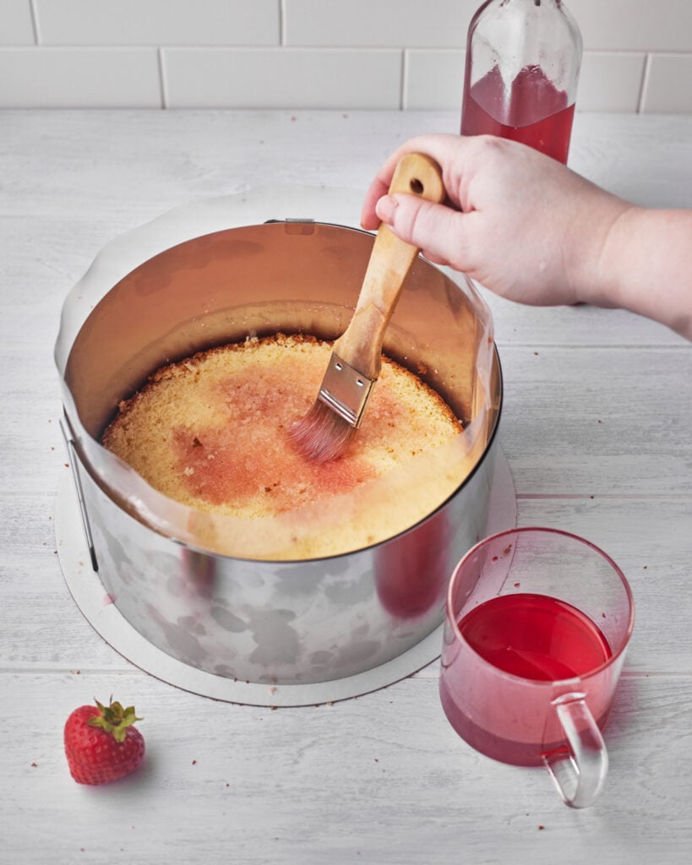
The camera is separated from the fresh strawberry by 0.63m.
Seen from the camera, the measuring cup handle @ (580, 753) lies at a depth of 0.60m.
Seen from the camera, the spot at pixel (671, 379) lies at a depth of 0.82m.
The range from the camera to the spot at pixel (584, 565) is 0.65m.
